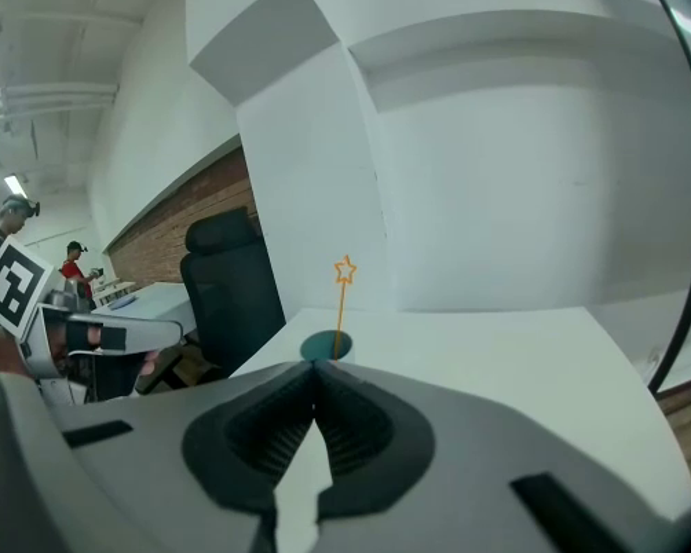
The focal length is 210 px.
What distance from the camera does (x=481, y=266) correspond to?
0.605 metres

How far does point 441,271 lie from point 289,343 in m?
0.511

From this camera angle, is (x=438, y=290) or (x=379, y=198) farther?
(x=438, y=290)

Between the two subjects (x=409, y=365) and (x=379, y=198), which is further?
(x=379, y=198)

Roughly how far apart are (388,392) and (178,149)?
126.2 cm

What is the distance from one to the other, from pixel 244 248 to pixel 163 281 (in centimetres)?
161.9

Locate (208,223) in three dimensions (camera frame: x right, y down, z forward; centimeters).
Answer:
(-59.3, -22.7, 76.4)

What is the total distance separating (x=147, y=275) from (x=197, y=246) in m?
1.890

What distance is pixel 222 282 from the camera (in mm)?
794

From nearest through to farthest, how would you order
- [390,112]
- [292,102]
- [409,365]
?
[409,365] < [292,102] < [390,112]

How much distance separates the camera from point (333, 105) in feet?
1.353

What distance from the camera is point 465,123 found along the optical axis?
0.465 metres

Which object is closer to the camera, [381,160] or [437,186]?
[381,160]

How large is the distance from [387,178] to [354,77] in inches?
10.91

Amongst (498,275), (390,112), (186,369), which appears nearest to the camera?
(390,112)

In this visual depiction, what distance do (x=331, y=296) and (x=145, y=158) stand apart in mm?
1534

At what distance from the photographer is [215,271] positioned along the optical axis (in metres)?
0.792

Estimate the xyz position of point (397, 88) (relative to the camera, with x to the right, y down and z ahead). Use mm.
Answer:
(175, -555, 484)

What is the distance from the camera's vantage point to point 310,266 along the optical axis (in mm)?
617

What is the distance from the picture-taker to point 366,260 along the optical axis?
0.541 metres

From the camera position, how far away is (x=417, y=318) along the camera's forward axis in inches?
20.46

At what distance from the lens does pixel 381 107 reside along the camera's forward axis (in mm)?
523

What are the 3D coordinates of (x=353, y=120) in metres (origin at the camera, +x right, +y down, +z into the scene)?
(0.028, -0.365, 0.414)
